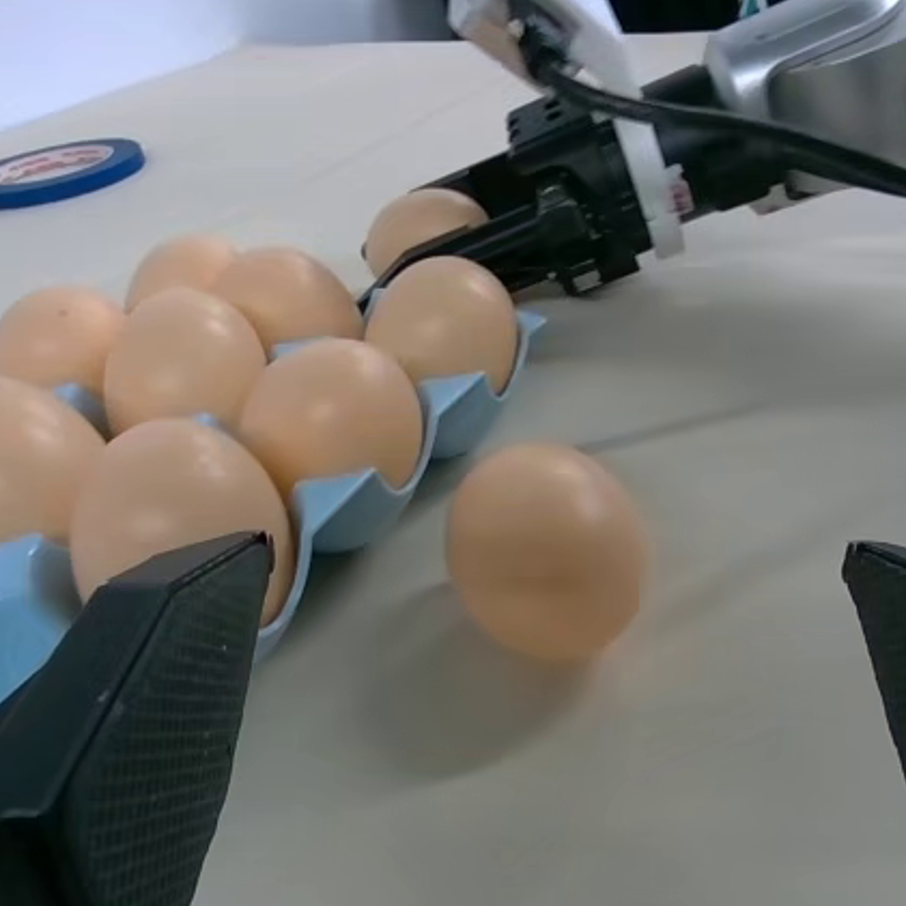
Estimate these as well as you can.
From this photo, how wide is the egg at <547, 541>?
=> about 4.5 cm
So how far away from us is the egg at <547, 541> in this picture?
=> about 16.7 cm
